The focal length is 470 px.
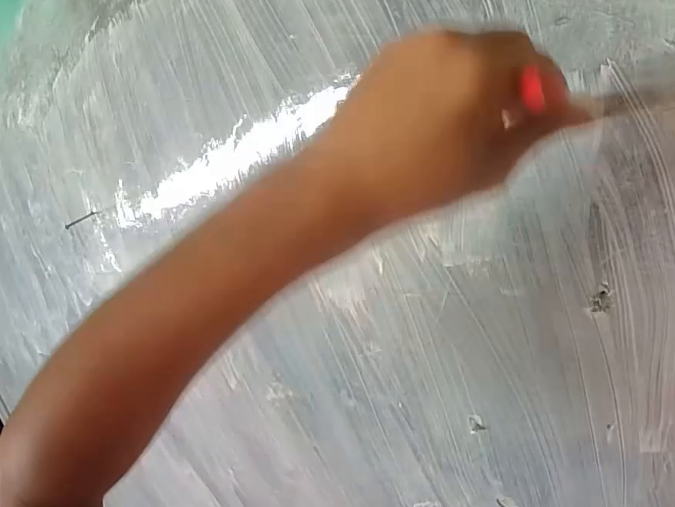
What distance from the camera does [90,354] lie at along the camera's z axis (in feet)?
0.66

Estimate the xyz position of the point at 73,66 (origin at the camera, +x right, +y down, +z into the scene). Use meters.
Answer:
(-0.401, -0.265, 0.573)

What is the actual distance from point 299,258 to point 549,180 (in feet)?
0.77

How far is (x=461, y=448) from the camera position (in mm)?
468

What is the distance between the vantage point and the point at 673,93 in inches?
10.64

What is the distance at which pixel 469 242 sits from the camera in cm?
39.1

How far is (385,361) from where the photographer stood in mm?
474

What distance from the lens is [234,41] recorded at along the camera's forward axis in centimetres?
43.9

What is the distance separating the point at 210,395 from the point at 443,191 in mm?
536

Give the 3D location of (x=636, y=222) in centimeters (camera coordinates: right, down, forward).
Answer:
(23.3, -2.7, 31.7)

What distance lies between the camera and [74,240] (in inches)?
26.61

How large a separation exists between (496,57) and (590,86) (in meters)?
0.20

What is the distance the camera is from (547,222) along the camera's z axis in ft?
1.16

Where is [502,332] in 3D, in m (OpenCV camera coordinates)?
(0.147, 0.071, 0.402)

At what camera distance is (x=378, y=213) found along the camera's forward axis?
192mm
